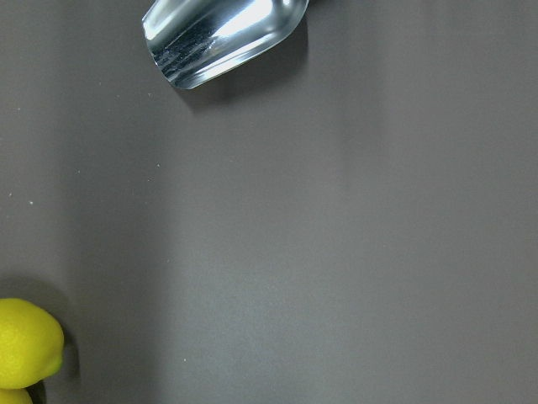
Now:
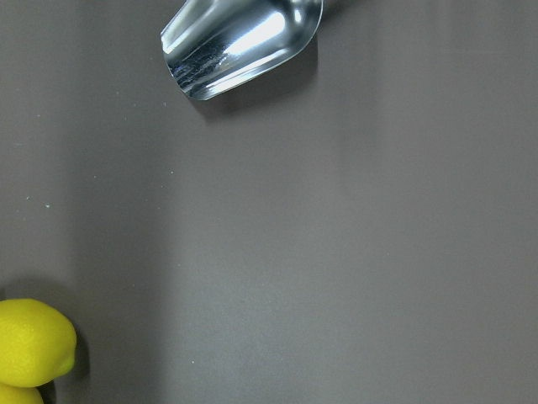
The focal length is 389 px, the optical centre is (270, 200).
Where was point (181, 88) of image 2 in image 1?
[166, 77]
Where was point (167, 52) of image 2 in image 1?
[150, 39]
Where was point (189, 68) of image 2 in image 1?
[174, 56]
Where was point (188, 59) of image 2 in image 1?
[172, 46]
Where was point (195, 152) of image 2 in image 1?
[182, 144]
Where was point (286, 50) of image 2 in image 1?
[274, 35]
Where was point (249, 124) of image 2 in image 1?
[238, 113]
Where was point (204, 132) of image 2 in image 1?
[191, 123]
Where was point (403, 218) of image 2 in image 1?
[400, 209]
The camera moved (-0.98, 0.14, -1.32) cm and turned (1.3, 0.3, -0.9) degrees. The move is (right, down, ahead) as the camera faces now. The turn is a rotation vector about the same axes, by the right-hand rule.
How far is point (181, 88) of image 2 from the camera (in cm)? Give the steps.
Match in image 1: (166, 77)
Lens distortion: small
Without the rotation = (166, 77) rotated by (-1.3, -0.3, 0.9) degrees = (166, 85)
Shift in x = 166 - 181 = -15 px
Pixels from centre = 166 - 270 = -104 px
Depth = (focal length * move right - pixels from centre * move ahead) / shift = (389 * (-0.98) - (-104) * (-1.32)) / (-15) = (-381.22 - 137.28) / (-15) = -518.5 / (-15) = 34.6 cm
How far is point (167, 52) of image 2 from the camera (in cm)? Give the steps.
Match in image 1: (150, 39)
Lens distortion: small
Without the rotation = (150, 39) rotated by (-1.3, -0.3, 0.9) degrees = (151, 47)
Shift in x = 151 - 167 = -16 px
Pixels from centre = 151 - 270 = -119 px
Depth = (focal length * move right - pixels from centre * move ahead) / shift = (389 * (-0.98) - (-119) * (-1.32)) / (-16) = (-381.22 - 157.08) / (-16) = -538.3 / (-16) = 33.6 cm
